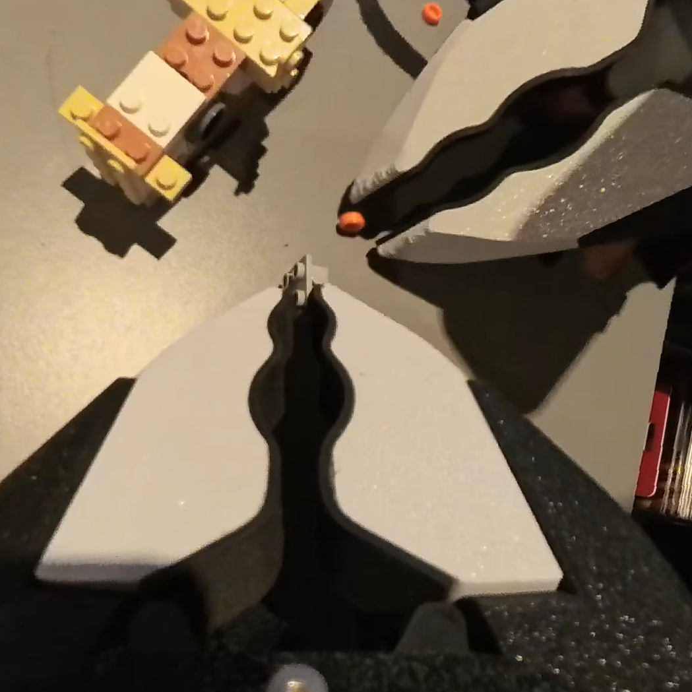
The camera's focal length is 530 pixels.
Which is closest to the camera between the surface at (565,431) and the surface at (159,289)? Answer: The surface at (159,289) is the nearer one.
how far away is the tiny round orange stud at (351,221) from the camera in this shot Answer: About 16.7 cm.
How far off is the surface at (231,597) from whoever took this picture? Answer: It's roughly 7.1 cm from the lens.
Does the surface at (131,150) sit beyond the 7.7 cm mark from the camera? Write 1 for yes and 0 for no. Answer: 1
Straight-line distance, the tiny round orange stud at (351,221) to the surface at (237,215)? Answer: Around 3.5 cm, point to point.
